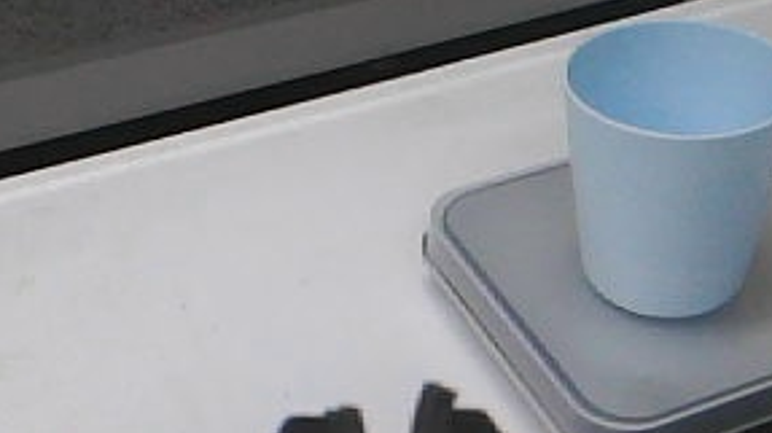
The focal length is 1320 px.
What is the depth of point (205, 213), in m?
0.587
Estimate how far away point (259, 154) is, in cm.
62.4
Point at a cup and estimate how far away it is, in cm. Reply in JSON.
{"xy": [681, 106], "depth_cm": 45.9}
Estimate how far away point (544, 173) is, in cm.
53.3
